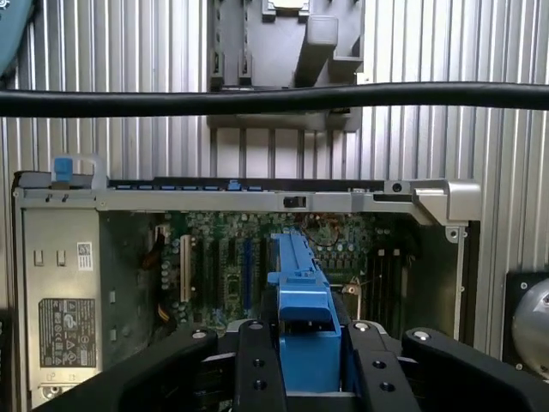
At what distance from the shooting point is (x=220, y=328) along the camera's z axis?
1.495 feet

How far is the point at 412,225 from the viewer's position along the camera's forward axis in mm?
418

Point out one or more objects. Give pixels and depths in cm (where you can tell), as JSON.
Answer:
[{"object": "green motherboard", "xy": [215, 258], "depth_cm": 44.9}, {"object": "open computer case", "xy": [446, 202], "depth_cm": 30.2}, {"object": "disk", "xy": [302, 293], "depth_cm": 12.1}, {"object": "ribbed metal desk", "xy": [429, 138], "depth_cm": 46.9}, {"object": "black cable", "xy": [274, 98]}, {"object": "grey power supply", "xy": [60, 284], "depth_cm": 29.9}]

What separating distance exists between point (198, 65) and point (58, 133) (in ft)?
0.68

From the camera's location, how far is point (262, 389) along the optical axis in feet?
0.26

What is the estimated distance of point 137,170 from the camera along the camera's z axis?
45.2cm

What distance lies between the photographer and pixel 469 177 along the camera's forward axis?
0.47m

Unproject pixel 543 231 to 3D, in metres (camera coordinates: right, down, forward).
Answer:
(0.382, 0.031, 0.473)

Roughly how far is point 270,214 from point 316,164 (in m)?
0.09

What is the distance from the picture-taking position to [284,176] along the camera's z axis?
0.46 m

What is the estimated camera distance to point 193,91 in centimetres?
46.2

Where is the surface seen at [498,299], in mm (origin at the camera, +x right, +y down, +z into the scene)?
(321, 129, 477)

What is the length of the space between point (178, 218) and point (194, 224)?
2.2cm

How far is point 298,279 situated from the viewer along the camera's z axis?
0.432ft

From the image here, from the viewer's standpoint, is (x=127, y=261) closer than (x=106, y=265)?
No

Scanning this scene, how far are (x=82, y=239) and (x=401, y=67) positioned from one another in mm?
439

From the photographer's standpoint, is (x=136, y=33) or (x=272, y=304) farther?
(x=136, y=33)

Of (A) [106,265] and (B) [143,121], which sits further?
(B) [143,121]
